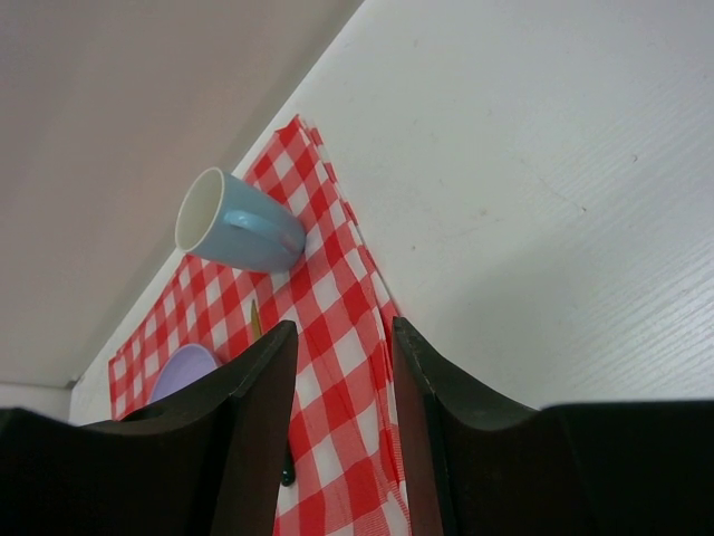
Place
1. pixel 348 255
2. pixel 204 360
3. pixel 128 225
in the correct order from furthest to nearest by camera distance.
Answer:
pixel 128 225 > pixel 204 360 > pixel 348 255

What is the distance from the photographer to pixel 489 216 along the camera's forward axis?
11.67 inches

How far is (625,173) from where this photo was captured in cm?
24.2

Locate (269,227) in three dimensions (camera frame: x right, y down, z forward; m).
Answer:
(-0.072, -0.035, 0.355)

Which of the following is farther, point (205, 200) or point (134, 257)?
point (134, 257)

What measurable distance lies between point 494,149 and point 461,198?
1.60 inches

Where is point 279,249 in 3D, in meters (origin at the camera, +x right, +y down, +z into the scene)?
(-0.073, -0.020, 0.406)

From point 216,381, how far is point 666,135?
0.259 m

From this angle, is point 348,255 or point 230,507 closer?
point 230,507

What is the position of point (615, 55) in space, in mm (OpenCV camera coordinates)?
(157, -132, 267)

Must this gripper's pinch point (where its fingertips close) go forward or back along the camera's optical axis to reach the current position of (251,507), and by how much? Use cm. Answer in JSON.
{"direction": "back", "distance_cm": 6.4}

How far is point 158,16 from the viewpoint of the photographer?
466 millimetres

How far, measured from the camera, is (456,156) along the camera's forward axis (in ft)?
1.088

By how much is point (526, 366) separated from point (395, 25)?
0.362 meters

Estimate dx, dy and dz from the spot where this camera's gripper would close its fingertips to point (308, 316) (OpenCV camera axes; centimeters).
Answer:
(-4.0, 2.1, 24.5)

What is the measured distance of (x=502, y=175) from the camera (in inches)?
11.75

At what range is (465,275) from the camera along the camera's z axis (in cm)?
29.6

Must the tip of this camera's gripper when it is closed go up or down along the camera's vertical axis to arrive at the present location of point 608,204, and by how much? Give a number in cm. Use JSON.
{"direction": "up", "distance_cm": 5.6}

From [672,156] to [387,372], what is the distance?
0.206 metres

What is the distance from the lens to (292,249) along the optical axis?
0.410 m

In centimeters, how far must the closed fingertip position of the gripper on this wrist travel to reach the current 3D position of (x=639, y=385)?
15.7

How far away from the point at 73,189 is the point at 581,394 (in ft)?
2.106

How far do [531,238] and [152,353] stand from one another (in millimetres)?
545

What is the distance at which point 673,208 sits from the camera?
221 mm

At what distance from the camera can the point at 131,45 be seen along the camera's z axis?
1.568ft

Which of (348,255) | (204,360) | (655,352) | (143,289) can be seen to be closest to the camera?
(655,352)

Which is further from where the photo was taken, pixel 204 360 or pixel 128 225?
pixel 128 225
